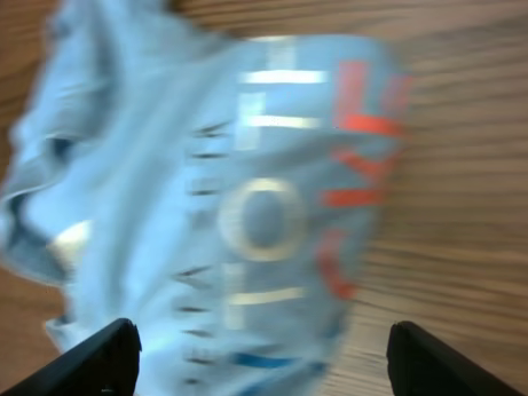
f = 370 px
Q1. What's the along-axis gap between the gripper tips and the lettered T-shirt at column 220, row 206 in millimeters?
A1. 79

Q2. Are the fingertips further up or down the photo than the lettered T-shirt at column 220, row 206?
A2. down

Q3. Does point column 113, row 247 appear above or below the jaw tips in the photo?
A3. above

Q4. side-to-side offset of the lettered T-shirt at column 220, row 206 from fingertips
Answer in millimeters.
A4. left 19

